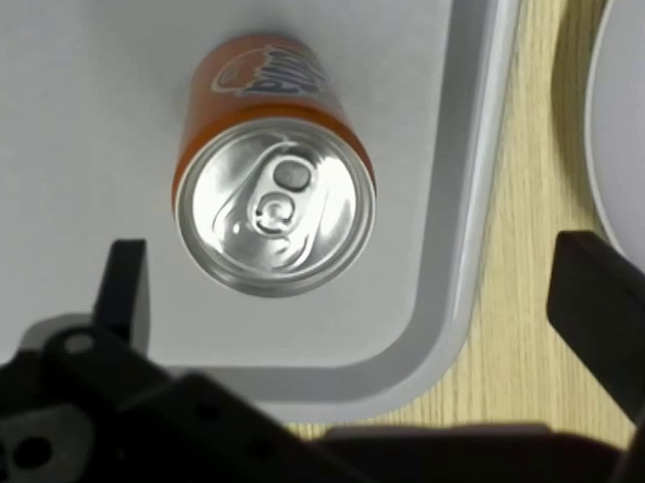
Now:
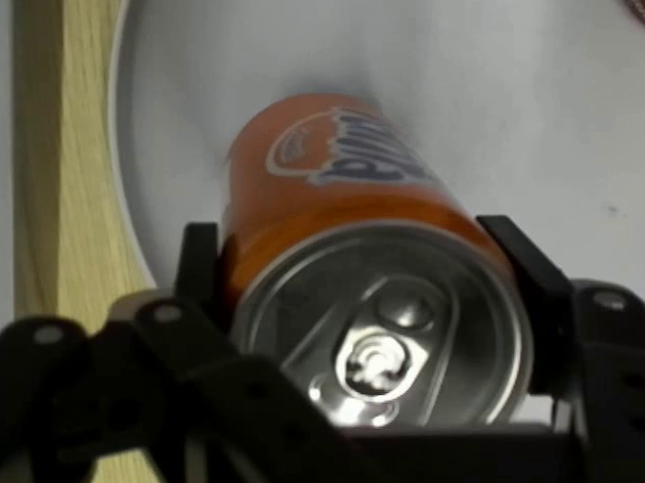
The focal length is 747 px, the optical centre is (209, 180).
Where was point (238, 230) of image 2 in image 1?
moved
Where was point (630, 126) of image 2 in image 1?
out of view
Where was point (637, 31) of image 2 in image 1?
out of view
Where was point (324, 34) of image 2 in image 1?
out of view
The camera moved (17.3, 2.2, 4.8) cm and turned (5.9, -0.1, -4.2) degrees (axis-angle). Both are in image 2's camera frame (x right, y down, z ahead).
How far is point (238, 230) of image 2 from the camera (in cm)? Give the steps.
In image 1: it moved, so can't triangulate
Estimated depth ~ 15.2 cm
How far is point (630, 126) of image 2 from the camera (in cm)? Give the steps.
In image 1: out of view, so can't triangulate
Estimated depth ~ 23.8 cm
